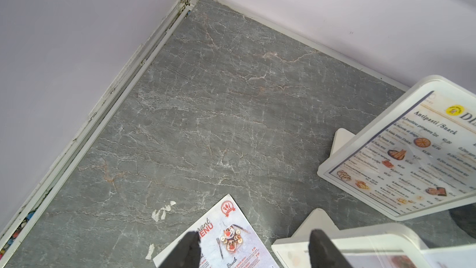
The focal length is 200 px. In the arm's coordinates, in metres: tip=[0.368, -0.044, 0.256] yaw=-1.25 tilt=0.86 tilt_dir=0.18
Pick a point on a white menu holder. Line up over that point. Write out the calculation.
White menu holder: pixel (438, 155)
Where the gripper would land: (226, 223)
Error right in the image ≈ 0.246 m
Error up in the image ≈ 0.074 m
Image right, in the arm's axes = (cos(yaw), sin(yaw)) = (cos(-1.25), sin(-1.25)) = (0.315, -0.949)
Image up, in the arm's axes = (-sin(yaw), cos(yaw)) = (0.949, 0.315)
Move = error right * image right + error up * image up = 0.246 * (0.315, -0.949) + 0.074 * (0.949, 0.315) = (0.148, -0.210) m
Goal = tip + move = (0.368, -0.044) + (0.148, -0.210) = (0.516, -0.254) m
Distance to move = sqrt(0.148^2 + (-0.210)^2) = 0.257 m
Lined up before moving (within 0.02 m)? 0.257 >= 0.02, so no
